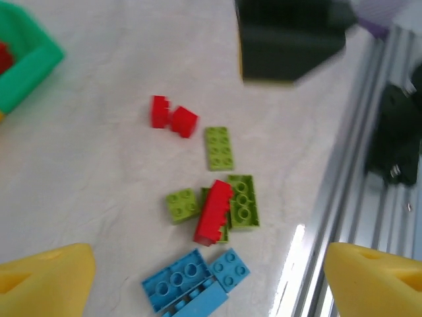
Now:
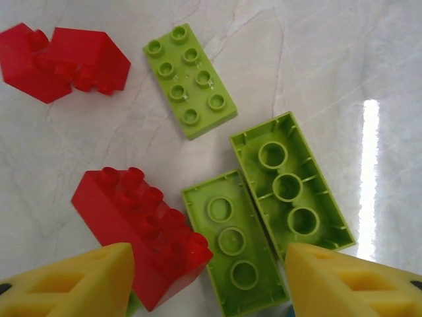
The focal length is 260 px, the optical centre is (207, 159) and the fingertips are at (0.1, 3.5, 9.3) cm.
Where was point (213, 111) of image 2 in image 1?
[225, 163]
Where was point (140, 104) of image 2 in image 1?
[194, 147]
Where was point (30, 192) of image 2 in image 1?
[127, 160]
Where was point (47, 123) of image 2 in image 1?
[148, 135]
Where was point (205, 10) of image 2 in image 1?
[234, 125]
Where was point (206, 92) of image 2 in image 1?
[225, 155]
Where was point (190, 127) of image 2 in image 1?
[214, 165]
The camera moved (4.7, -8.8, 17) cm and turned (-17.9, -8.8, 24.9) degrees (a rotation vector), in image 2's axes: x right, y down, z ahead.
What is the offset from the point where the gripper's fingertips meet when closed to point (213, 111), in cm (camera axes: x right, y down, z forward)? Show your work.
Same point in image 1: (225, 163)
Lens distortion: small
Without the rotation = (225, 163) rotated by (17.9, 8.8, -24.9) degrees = (248, 63)
Parallax in y = 63 - 111 = -48 px
Pixels from centre = 63 - 159 = -96 px
Depth = (focal length * move down - pixels from centre * move ahead) / parallax = (260 * (-8.8) - (-96) * 17) / (-48) = (-2288 - (-1632)) / (-48) = -656 / (-48) = 13.7 cm
Right of the camera = (x - centre x) * depth / focal length = (213 - 207) * 13.7 / 260 = 0.3 cm
Down from the camera = (y - centre y) * depth / focal length = (111 - 159) * 13.7 / 260 = -2.5 cm
Offset = (right, down, depth) - fingertips = (0.3, -2.5, 13.7) - (0.1, 3.5, 9.3) = (0.2, -6.0, 4.4) cm
Between the fingers? no
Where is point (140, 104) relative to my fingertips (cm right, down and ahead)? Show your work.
Same point in image 1: (194, 147)
Lens distortion: small
Without the rotation = (194, 147) rotated by (17.9, 8.8, -24.9) degrees = (211, 62)
Parallax in x = 211 - 140 = 71 px
Pixels from centre = 211 - 207 = 4 px
Depth = (focal length * move right - pixels from centre * move ahead) / parallax = (260 * 4.7 - 4 * 17) / 71 = (1222 - 68) / 71 = 1154 / 71 = 16.3 cm
Right of the camera = (x - centre x) * depth / focal length = (140 - 207) * 16.3 / 260 = -4.2 cm
Down from the camera = (y - centre y) * depth / focal length = (104 - 159) * 16.3 / 260 = -3.4 cm
Offset = (right, down, depth) - fingertips = (-4.2, -3.4, 16.3) - (0.1, 3.5, 9.3) = (-4.3, -6.9, 7.0) cm
Between the fingers? no
